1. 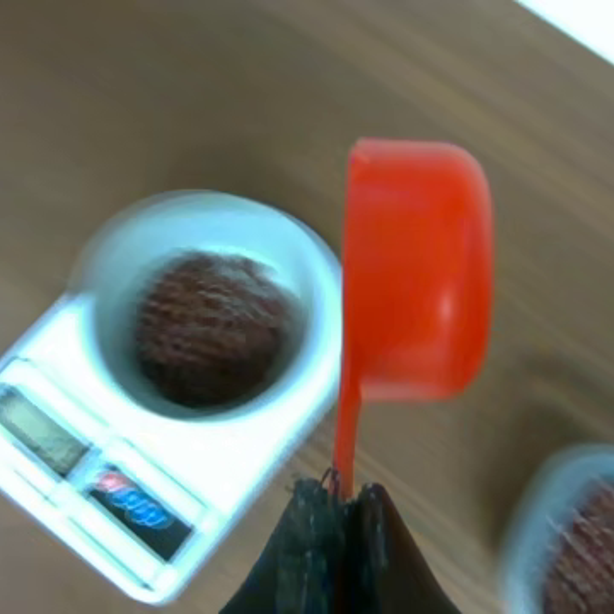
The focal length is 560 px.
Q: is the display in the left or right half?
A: Left
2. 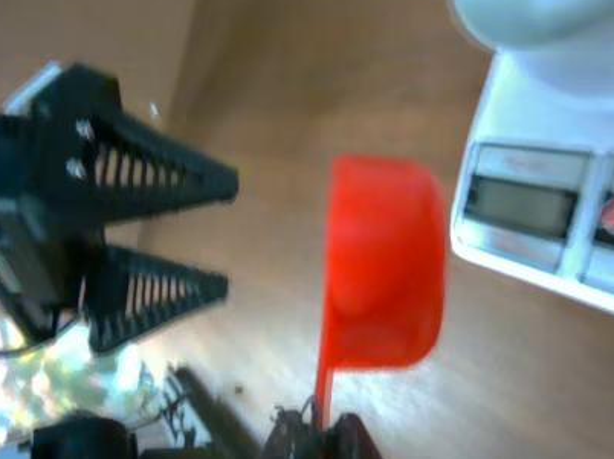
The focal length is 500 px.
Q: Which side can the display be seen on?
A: Right
